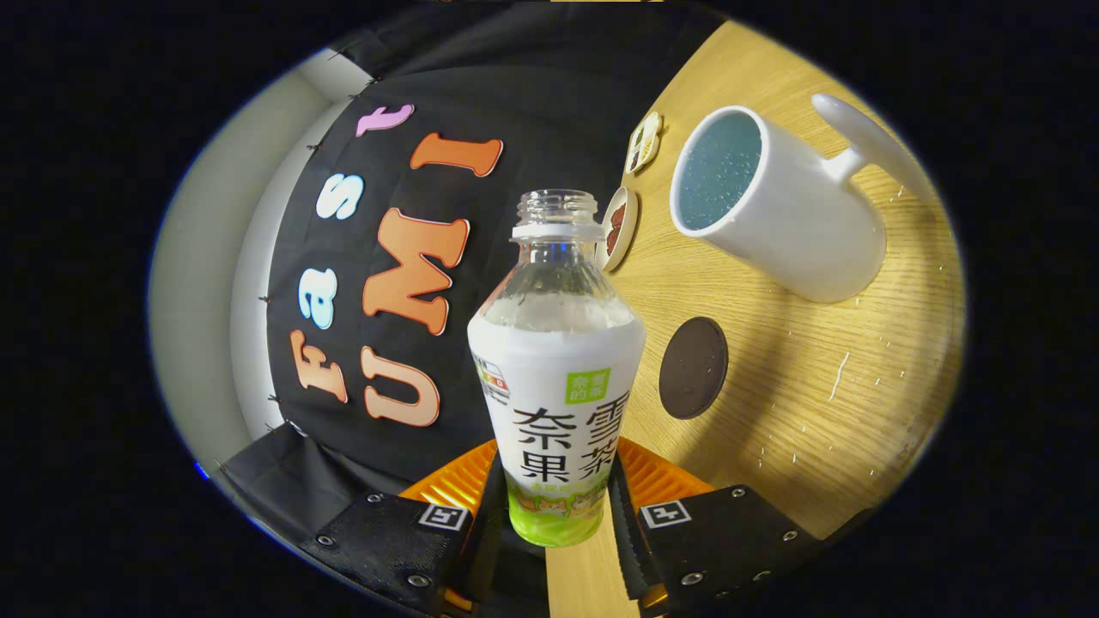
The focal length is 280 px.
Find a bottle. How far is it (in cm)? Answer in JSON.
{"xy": [556, 378], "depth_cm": 7.3}
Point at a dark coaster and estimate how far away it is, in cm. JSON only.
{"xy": [694, 367], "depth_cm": 19.8}
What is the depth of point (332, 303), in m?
0.70
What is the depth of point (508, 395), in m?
0.08
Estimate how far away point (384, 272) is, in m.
0.68
